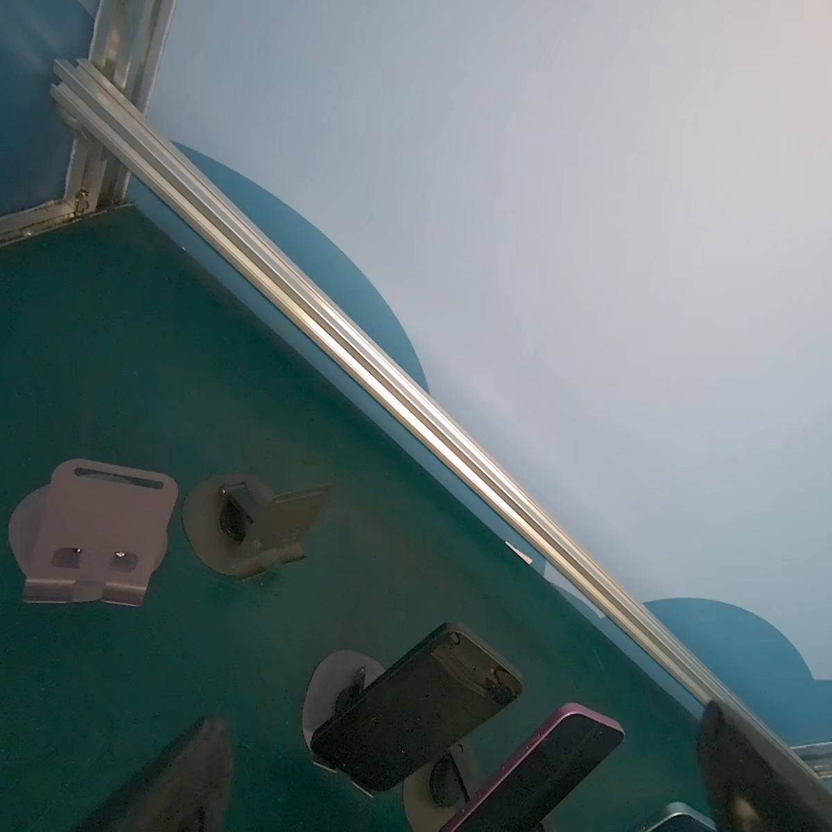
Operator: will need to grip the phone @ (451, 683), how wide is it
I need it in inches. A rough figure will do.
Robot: Around 3 in across.
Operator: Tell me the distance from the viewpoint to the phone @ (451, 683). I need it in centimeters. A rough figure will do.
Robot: It's 29 cm away.
